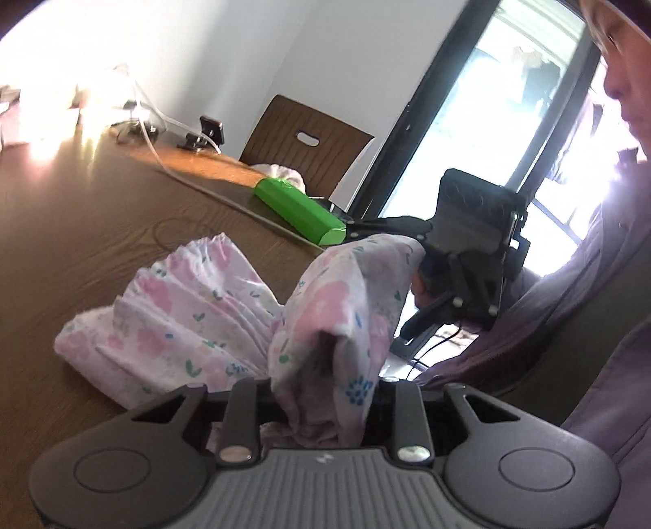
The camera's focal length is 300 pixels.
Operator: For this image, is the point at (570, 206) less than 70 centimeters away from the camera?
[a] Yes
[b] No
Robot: [b]
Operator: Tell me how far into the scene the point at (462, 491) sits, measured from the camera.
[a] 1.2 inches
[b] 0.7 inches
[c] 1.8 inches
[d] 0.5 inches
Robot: [c]
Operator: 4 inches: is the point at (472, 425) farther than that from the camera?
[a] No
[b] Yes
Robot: [a]
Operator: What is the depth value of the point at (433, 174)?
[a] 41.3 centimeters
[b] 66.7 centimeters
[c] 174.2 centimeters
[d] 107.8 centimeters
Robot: [d]
